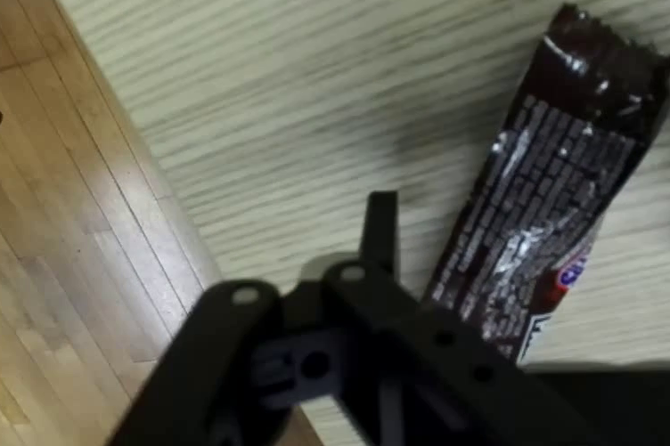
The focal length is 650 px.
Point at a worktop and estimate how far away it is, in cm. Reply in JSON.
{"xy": [246, 60], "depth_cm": 16.8}
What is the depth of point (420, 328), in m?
0.10
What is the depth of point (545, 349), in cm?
19.2
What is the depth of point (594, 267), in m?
0.18
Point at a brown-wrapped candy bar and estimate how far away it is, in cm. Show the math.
Location: (545, 192)
Edge pixels: (487, 154), (604, 212)
Span in pixels = sqrt((604 - 487)^2 + (212 - 154)^2) = 131 px
Physical span ≈ 2.8 cm
Distance = focal length * physical span / span in pixels = 650 * 2.8 / 131 = 13.9 cm
